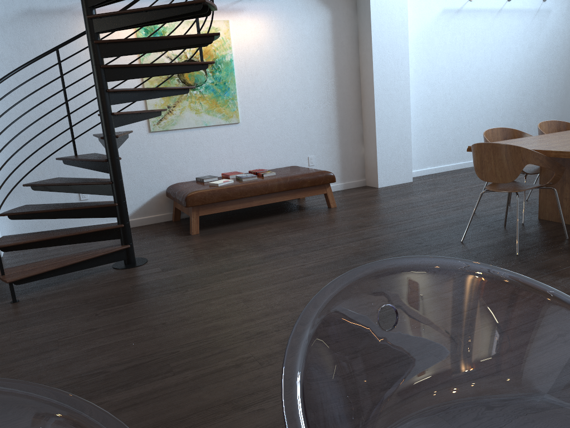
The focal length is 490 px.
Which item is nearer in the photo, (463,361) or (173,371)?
(463,361)

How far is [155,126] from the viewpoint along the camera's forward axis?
5662mm

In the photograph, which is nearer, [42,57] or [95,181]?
[95,181]

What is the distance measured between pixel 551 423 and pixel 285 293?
270 centimetres

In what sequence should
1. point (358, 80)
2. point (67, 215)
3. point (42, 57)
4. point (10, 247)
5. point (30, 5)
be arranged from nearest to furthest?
1. point (10, 247)
2. point (67, 215)
3. point (42, 57)
4. point (30, 5)
5. point (358, 80)

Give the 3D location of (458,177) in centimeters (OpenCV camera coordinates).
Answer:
(249, -52, 708)

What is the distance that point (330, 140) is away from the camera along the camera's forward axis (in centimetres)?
672

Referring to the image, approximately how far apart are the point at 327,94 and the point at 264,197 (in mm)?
1957

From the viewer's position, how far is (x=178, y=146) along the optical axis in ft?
19.1

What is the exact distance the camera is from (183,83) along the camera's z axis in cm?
572

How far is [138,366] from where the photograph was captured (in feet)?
8.36

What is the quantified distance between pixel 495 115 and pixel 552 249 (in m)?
4.82

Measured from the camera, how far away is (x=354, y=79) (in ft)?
22.1

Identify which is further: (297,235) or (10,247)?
(297,235)

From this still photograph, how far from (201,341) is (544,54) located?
26.4 feet

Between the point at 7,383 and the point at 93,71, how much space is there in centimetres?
387

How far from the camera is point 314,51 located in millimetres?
6398

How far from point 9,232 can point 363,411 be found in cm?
544

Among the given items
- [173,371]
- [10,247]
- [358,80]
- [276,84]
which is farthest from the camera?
[358,80]

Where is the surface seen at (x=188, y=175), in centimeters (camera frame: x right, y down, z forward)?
(-116, -47, 594)

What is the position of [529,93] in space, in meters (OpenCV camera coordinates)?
(4.07, -2.01, 8.23)

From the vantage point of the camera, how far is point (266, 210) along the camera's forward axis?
6023 mm

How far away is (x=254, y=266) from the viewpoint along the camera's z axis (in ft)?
13.1
